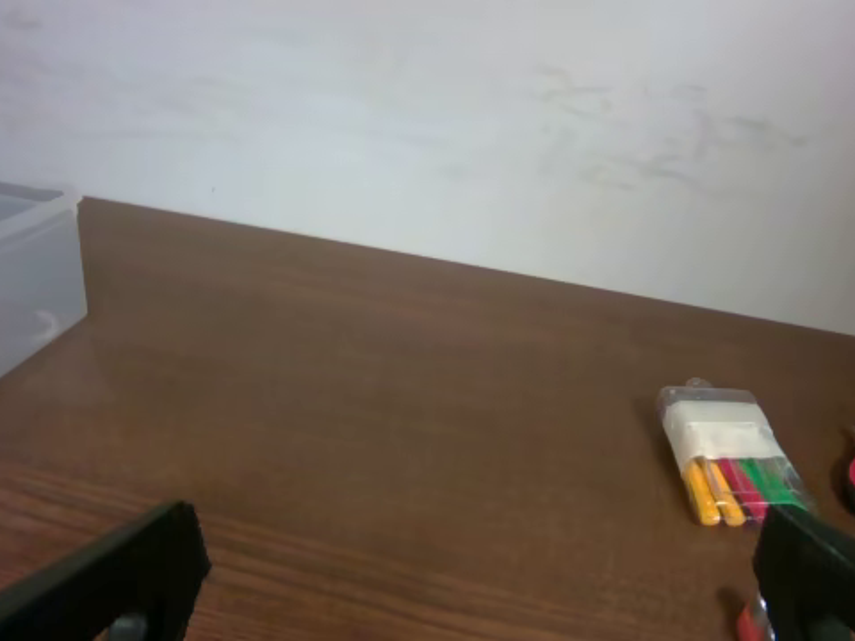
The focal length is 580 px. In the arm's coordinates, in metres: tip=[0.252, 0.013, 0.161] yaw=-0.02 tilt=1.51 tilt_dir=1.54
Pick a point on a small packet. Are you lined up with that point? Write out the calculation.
Small packet: pixel (738, 472)
Where the gripper would land, going straight down: below the picture
Error right in the picture ~ 0.182 m
Error up in the picture ~ 0.197 m
Picture right, in the arm's axes = (cos(yaw), sin(yaw)) = (cos(-0.02), sin(-0.02)) = (1.000, -0.020)
Picture up, in the arm's axes = (-sin(yaw), cos(yaw)) = (0.020, 1.000)
Move = error right * picture right + error up * picture up = 0.182 * (1.000, -0.020) + 0.197 * (0.020, 1.000) = (0.186, 0.193) m
Goal = tip + move = (0.252, 0.013) + (0.186, 0.193) = (0.438, 0.206) m
Length of the move = sqrt(0.186**2 + 0.193**2) = 0.268 m
Lined up (within 0.02 m)? 0.268 >= 0.02, so no
